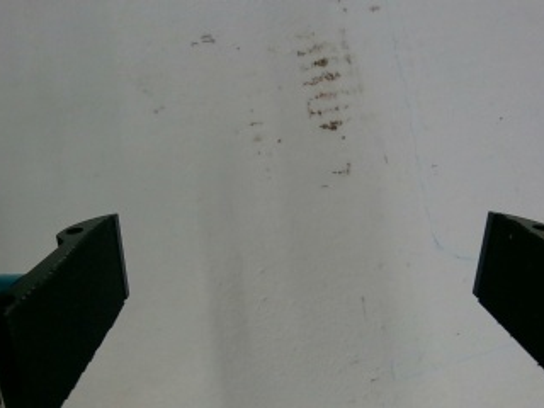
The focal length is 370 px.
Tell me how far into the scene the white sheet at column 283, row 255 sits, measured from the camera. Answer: 25.4 cm
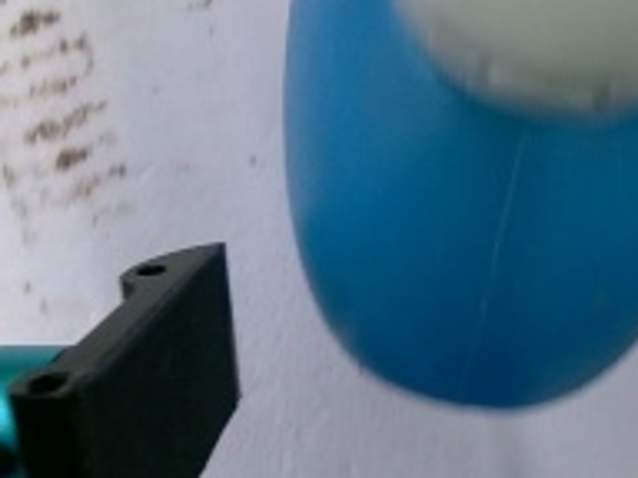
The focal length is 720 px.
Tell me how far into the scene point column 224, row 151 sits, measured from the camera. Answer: 24.5 cm
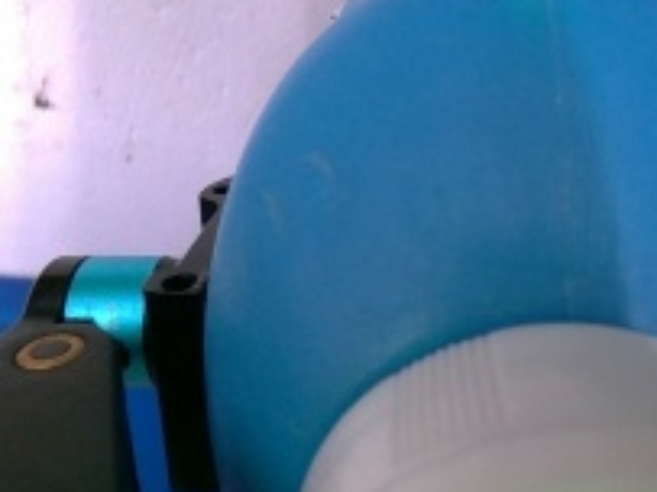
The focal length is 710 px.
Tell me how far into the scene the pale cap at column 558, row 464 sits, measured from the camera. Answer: 5.3 cm
